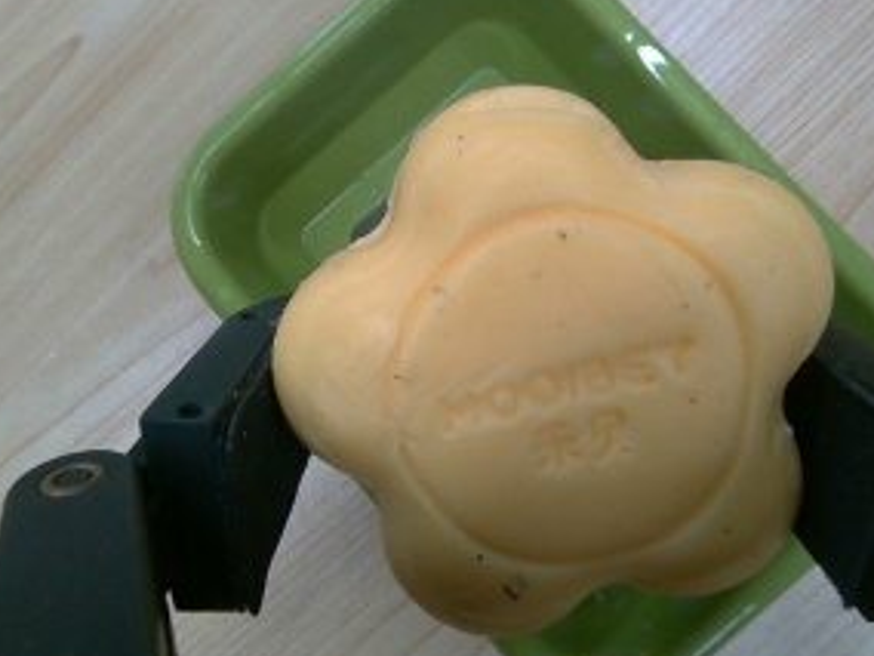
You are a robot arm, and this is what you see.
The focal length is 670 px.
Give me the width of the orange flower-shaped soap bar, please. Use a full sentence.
A gripper closing on the orange flower-shaped soap bar needs an opening of about 6.0 cm.

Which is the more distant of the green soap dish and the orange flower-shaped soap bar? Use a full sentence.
Of the green soap dish and the orange flower-shaped soap bar, the one farther from the camera is the green soap dish.

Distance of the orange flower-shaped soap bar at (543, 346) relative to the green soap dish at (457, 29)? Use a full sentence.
The Euclidean distance from the green soap dish at (457, 29) to the orange flower-shaped soap bar at (543, 346) measures 9.3 cm.

